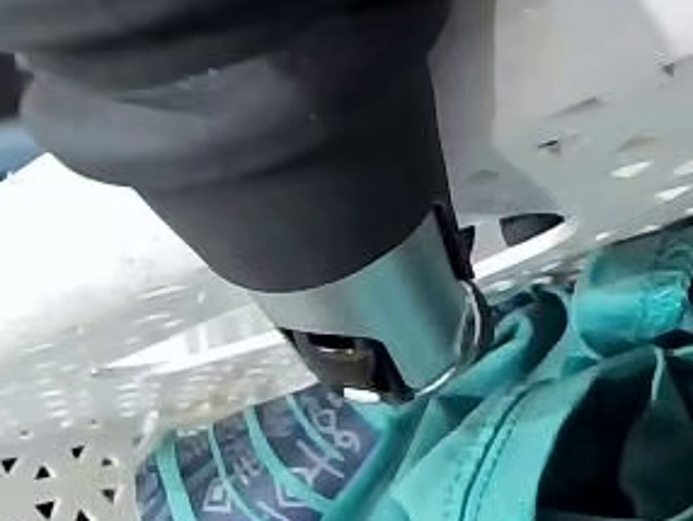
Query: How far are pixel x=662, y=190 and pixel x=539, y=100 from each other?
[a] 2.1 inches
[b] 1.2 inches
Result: a
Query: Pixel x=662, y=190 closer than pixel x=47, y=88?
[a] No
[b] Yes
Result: a
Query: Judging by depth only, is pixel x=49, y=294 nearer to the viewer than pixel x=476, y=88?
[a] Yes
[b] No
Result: b
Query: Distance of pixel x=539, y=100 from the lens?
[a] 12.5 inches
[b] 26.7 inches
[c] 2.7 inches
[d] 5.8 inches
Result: c
